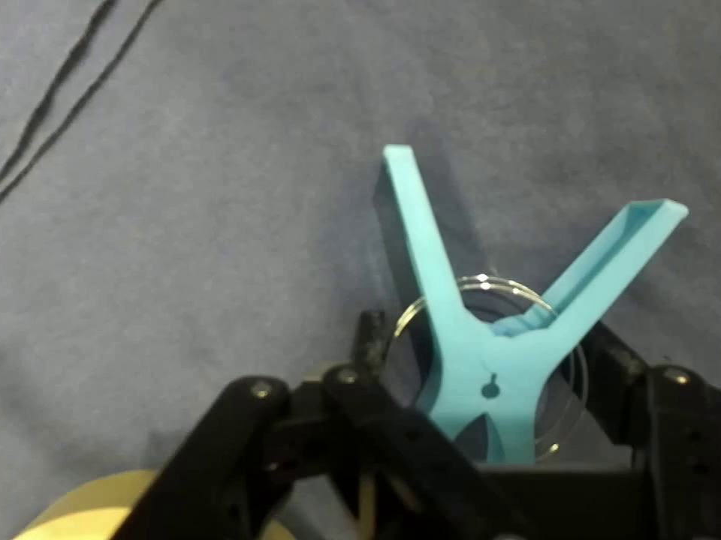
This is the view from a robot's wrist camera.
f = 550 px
Please compute the straight-line distance between the spot at pixel (x=501, y=187) and the light-blue plastic spring clamp near (x=480, y=356). 0.054 m
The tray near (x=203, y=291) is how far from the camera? No tray in view, so I can't say.
